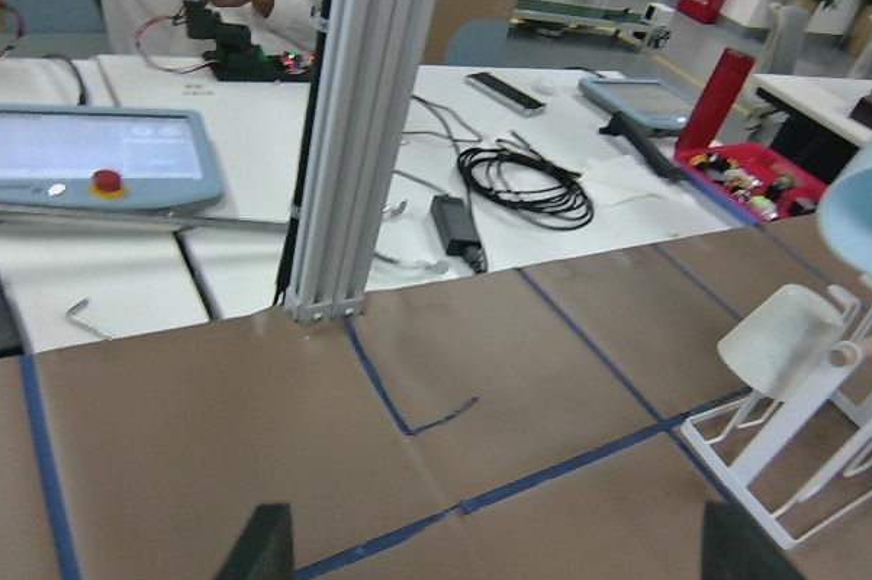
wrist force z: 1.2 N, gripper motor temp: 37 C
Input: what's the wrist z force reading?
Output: 1.2 N
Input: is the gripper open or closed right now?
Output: The gripper is open.
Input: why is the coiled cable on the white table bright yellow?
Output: It's not yellow, it's black.
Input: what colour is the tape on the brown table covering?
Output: Blue
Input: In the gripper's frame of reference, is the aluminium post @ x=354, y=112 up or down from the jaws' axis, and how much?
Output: 13.5 centimeters up in the tool frame.
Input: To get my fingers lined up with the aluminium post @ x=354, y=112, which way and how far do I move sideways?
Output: Best guess: 8.4 centimeters left.
